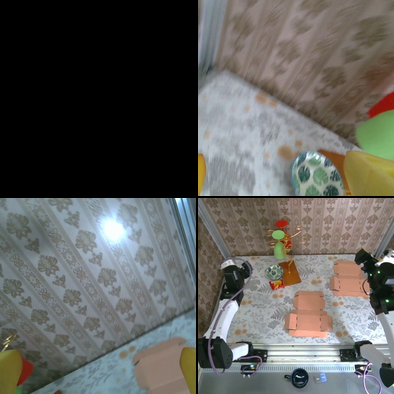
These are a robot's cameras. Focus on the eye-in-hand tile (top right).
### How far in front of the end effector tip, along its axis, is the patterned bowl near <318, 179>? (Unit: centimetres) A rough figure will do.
20 centimetres.

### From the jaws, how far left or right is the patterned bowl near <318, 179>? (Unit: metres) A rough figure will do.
Right: 0.11 metres.

